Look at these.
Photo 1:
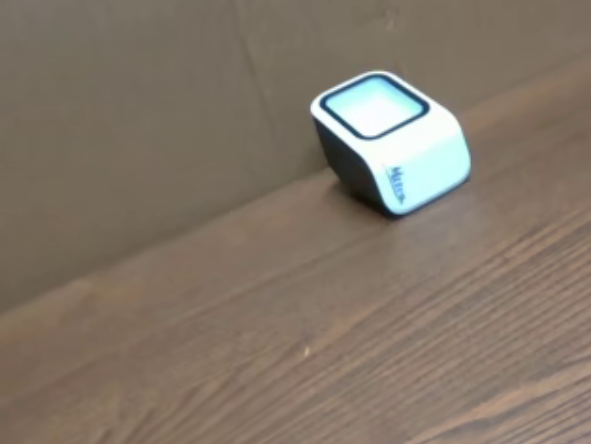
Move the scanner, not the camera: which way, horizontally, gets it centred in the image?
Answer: Left
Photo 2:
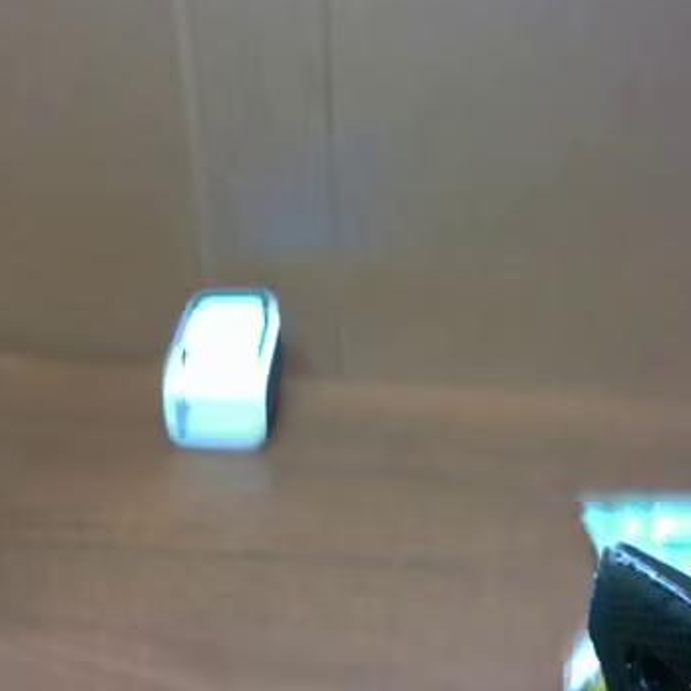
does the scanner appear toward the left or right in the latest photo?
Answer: Left
